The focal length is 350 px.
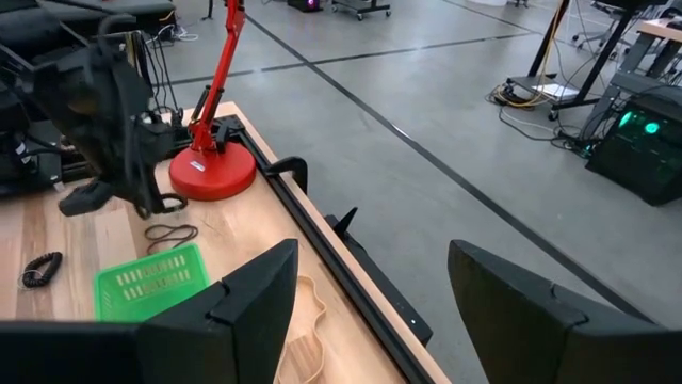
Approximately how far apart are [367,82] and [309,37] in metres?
1.269

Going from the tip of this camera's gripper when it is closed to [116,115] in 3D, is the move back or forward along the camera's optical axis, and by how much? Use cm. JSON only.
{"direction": "forward", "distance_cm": 26.2}

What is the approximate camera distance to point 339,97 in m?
2.882

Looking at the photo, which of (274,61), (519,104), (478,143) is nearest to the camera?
(478,143)

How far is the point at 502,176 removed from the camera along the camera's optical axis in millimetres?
2255

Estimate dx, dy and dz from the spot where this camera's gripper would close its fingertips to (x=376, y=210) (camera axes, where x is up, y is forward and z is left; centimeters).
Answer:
(-7.1, 177.6, -18.2)

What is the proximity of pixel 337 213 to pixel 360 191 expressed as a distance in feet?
0.791

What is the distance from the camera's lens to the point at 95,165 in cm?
40.9

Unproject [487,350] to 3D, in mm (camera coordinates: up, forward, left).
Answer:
(-38, 83, -35)

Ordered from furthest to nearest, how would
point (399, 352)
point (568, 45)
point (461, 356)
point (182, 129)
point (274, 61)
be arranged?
point (568, 45)
point (274, 61)
point (461, 356)
point (182, 129)
point (399, 352)

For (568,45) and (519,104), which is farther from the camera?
(568,45)

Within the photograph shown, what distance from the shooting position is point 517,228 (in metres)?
1.884

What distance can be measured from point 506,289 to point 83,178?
706 millimetres

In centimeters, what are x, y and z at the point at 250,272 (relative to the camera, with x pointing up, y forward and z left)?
(-1.8, 7.9, 2.1)

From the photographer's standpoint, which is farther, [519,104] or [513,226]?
[519,104]

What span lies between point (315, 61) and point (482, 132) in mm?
1752

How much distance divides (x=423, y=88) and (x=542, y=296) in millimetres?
3350

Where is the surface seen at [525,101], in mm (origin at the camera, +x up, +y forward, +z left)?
(821, 3064, -1644)

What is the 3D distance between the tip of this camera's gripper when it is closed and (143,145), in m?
0.399

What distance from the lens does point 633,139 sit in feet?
7.112

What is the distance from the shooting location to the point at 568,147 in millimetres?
2611

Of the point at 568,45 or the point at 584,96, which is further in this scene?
the point at 568,45

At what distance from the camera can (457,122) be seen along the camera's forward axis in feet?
9.035

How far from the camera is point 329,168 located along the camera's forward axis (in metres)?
2.144

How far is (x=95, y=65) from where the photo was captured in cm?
34.8

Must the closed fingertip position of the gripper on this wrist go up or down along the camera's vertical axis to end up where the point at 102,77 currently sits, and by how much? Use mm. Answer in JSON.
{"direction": "up", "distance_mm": 138}

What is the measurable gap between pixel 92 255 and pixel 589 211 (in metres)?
2.423
